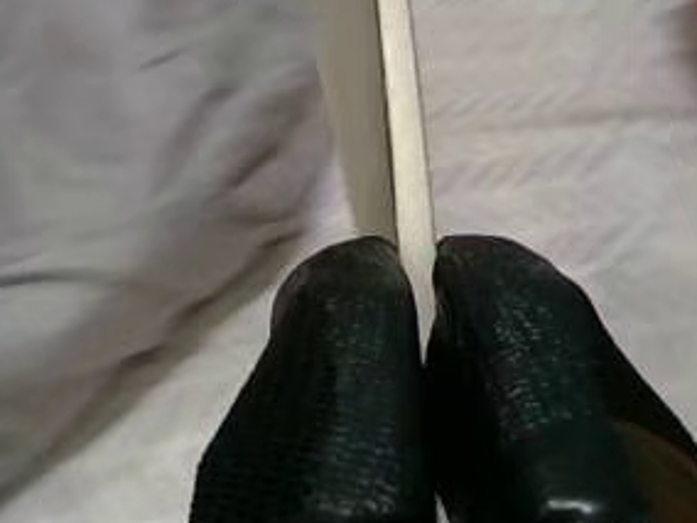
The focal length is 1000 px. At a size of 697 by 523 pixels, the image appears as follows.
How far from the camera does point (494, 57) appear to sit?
2.005ft

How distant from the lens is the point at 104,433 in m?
0.43

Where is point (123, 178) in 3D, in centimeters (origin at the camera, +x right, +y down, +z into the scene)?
(-11.7, -4.4, 52.2)

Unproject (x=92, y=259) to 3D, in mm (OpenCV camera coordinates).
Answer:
(-107, -1, 419)

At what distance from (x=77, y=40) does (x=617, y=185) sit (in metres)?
0.36

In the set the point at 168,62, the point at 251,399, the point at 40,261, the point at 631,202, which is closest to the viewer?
the point at 251,399

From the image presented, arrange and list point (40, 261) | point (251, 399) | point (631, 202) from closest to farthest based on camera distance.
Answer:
point (251, 399)
point (40, 261)
point (631, 202)

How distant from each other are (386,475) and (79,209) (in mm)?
467

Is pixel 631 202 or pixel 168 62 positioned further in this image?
pixel 168 62

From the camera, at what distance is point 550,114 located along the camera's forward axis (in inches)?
22.04

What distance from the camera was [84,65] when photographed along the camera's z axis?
2.044 ft

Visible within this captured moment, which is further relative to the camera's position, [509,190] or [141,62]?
[141,62]

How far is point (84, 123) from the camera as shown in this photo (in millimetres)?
572

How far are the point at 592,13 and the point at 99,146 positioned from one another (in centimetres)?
32.2

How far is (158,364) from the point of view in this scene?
44.4cm

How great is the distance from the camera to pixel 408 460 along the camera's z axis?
0.222 ft

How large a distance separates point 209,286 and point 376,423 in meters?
0.39

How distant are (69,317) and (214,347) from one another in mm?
76

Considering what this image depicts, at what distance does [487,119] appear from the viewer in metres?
0.57

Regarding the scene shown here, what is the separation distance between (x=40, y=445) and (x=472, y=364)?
1.190 feet

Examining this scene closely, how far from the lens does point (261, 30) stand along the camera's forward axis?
1.988 ft

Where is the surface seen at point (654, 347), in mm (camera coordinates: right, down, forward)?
(130, 36, 426)

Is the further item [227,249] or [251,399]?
[227,249]
